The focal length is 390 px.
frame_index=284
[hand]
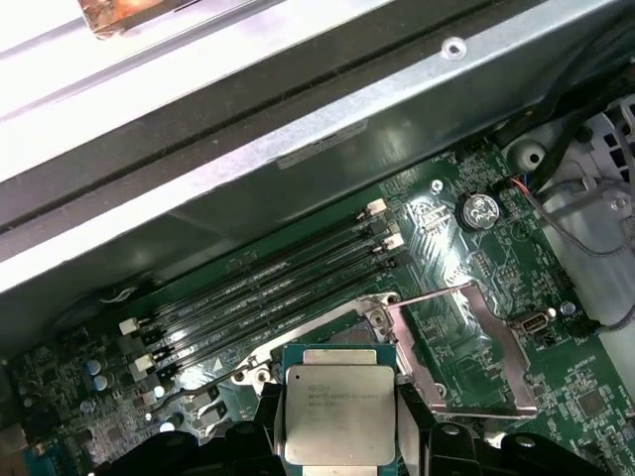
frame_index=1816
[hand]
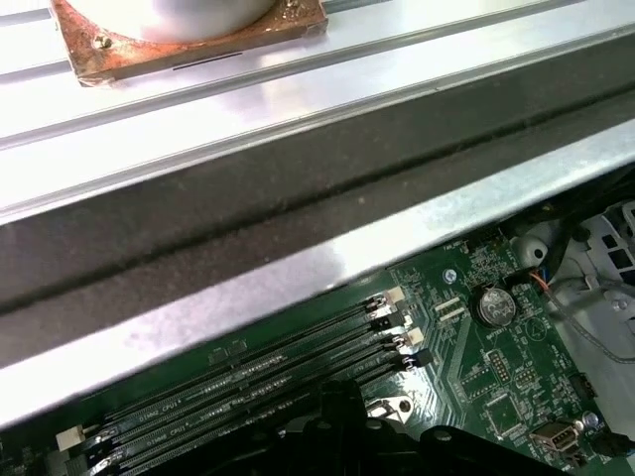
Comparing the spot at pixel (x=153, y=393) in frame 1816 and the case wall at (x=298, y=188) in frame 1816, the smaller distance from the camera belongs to the case wall at (x=298, y=188) in frame 1816.
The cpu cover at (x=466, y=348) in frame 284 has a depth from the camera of 0.218 meters.
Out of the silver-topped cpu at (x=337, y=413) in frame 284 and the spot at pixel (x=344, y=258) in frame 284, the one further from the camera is the spot at pixel (x=344, y=258) in frame 284.
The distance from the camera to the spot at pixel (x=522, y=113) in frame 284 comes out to 0.220 meters.
